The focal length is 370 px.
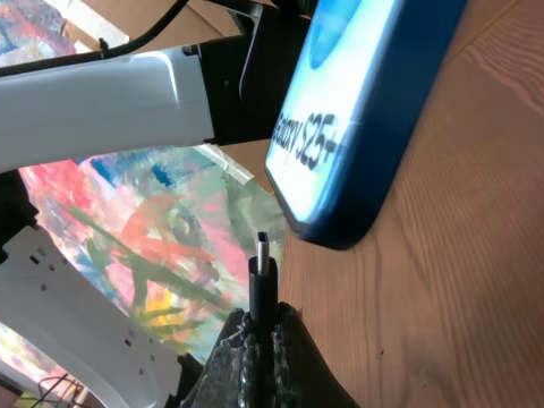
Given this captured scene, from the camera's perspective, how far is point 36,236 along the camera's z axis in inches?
10.88

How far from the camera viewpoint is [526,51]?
0.497m

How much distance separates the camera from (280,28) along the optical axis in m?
0.186

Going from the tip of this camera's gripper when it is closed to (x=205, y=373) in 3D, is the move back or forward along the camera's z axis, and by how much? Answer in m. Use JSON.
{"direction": "back", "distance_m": 0.028}

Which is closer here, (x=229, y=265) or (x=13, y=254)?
(x=13, y=254)

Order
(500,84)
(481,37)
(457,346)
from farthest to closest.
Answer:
(481,37), (500,84), (457,346)

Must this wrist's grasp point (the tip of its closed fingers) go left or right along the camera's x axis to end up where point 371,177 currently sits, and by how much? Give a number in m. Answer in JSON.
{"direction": "right", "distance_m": 0.017}

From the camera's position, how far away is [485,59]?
0.566 m

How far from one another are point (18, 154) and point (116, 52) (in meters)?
0.082

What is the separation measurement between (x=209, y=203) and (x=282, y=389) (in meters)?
0.881

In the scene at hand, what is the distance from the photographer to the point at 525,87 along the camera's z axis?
0.455 meters

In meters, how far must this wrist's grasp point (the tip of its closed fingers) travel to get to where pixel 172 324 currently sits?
1.245

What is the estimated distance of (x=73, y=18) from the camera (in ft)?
2.261

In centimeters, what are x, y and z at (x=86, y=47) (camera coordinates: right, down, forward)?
(-37.8, -32.0, 72.4)

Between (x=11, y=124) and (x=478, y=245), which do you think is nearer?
(x=11, y=124)

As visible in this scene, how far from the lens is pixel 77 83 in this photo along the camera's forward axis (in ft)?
0.631

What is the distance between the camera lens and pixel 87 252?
1.084 m

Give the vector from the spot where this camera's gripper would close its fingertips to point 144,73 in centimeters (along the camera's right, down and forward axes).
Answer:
(-6.3, -10.5, 9.8)

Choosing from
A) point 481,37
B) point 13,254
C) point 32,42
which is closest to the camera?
point 13,254

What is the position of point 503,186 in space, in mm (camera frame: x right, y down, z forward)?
(239, -18, 391)

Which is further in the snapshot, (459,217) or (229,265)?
(229,265)

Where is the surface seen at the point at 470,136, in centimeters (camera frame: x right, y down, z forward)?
(25.4, -8.6, 48.2)

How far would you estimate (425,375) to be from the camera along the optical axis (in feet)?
1.088

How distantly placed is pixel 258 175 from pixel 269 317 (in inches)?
30.58

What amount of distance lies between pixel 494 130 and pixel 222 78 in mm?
391

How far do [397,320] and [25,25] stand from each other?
86.5 cm

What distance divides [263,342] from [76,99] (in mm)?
179
